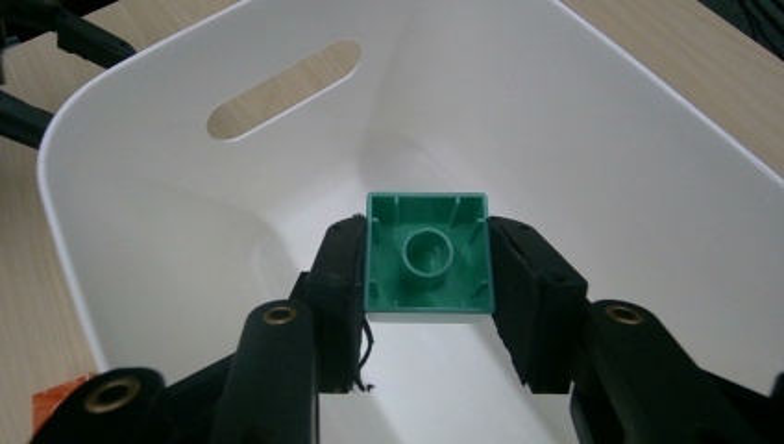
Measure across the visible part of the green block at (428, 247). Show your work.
Real size ≈ 2.9 cm
Edges: (428, 195), (428, 311)
Size in pixels = 311 - 195 = 116 px
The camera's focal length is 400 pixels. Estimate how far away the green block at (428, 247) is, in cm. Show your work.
Depth = focal length × real size / size in pixels = 400 × 2.9 / 116 = 10.0 cm
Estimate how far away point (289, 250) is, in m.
0.264
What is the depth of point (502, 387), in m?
0.230
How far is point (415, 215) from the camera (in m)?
0.108
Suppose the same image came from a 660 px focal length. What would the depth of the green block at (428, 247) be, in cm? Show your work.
Depth = focal length × real size / size in pixels = 660 × 2.9 / 116 = 16.5 cm
